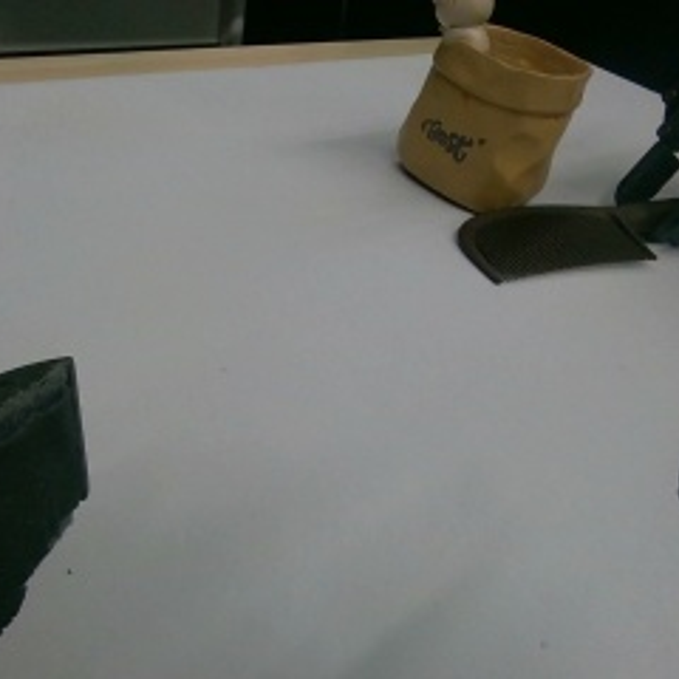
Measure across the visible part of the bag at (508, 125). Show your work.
Actual span: about 7.3 cm
Edges: (425, 88), (554, 146)
Apparent span = sqrt((554 - 425)^2 + (146 - 88)^2) = 141 px
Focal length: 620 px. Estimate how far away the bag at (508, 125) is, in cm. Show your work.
Depth = focal length * actual span / apparent span = 620 * 7.3 / 141 = 32.1 cm
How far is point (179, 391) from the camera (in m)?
0.20
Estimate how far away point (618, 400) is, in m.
0.24
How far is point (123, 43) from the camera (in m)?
1.66
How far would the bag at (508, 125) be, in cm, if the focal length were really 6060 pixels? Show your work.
Depth = focal length * actual span / apparent span = 6060 * 7.3 / 141 = 313.7 cm
